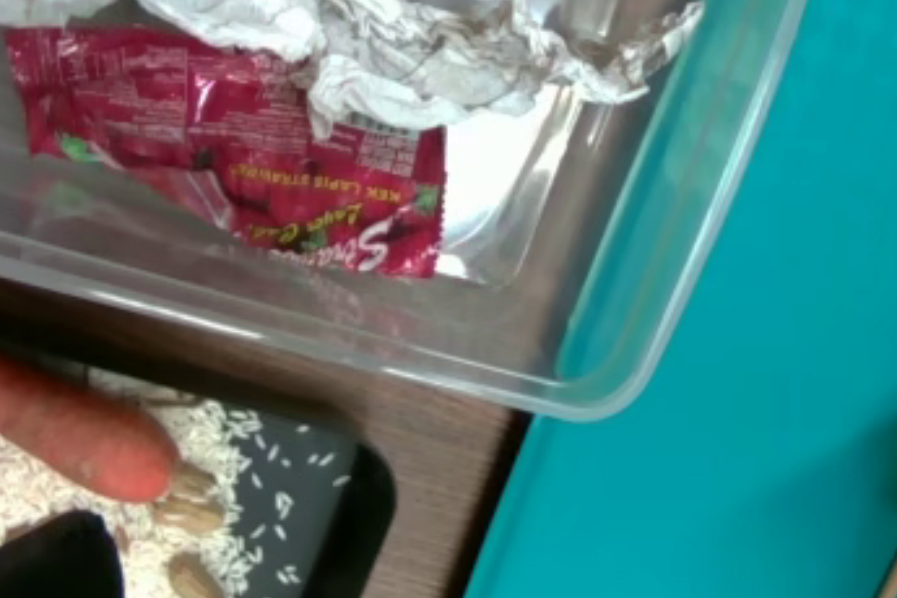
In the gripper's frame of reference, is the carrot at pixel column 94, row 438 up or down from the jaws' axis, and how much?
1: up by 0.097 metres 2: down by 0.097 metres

2

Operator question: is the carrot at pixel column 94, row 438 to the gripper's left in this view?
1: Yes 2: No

1

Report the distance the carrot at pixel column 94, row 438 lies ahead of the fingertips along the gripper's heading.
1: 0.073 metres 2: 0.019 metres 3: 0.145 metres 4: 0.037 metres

3

